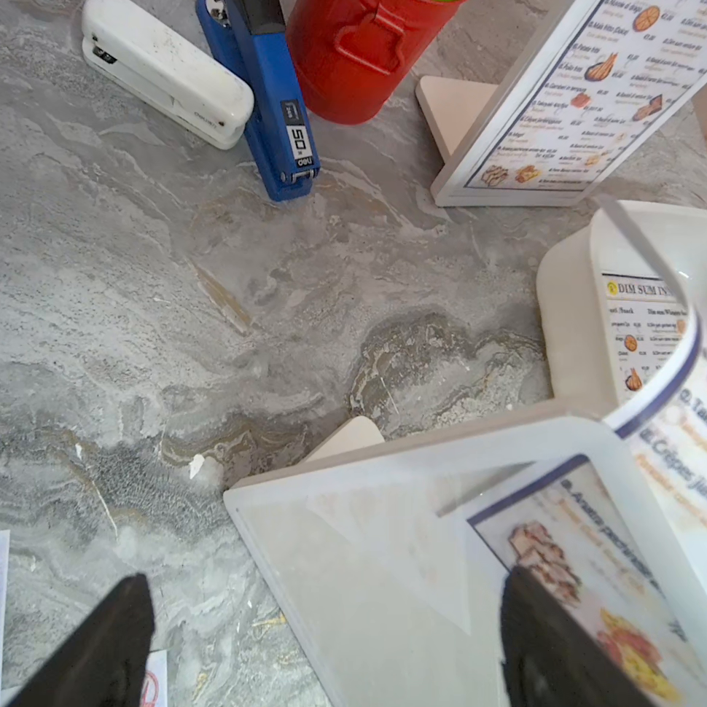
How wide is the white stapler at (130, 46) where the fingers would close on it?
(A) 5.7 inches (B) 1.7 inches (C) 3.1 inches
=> B
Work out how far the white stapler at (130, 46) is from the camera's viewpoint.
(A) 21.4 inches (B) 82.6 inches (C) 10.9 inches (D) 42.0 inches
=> C
